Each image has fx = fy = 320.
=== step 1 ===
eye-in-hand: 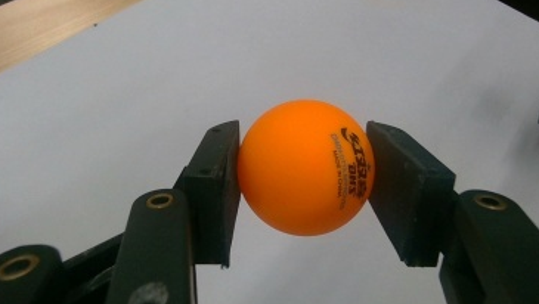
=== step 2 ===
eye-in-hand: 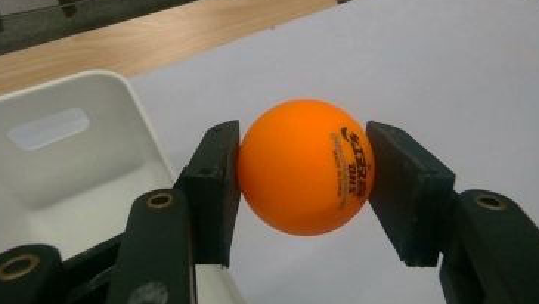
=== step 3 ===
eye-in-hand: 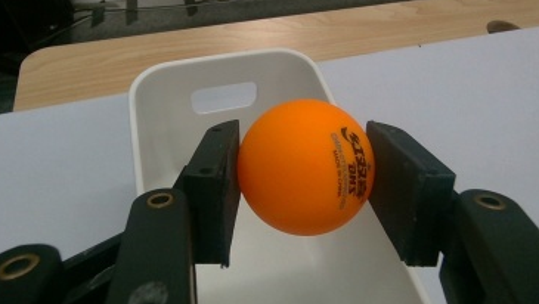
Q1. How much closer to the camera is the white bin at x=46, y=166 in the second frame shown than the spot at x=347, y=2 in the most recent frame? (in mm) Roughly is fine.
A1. 1347mm

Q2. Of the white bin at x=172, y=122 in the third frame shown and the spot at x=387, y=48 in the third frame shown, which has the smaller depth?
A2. The white bin at x=172, y=122 in the third frame shown

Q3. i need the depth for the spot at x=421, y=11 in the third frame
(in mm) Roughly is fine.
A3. 410mm

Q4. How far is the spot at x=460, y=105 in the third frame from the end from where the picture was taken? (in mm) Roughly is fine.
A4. 316mm

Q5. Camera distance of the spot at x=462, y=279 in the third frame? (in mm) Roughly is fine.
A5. 69mm

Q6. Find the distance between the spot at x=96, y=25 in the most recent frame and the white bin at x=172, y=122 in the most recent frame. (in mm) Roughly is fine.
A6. 1496mm

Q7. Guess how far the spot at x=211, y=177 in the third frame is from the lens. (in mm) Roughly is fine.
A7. 73mm

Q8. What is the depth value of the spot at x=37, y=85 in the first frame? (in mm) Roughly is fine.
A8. 260mm

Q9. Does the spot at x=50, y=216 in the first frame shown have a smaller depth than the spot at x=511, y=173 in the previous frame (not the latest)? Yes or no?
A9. Yes

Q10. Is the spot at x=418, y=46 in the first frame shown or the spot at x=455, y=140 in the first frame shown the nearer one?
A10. The spot at x=455, y=140 in the first frame shown

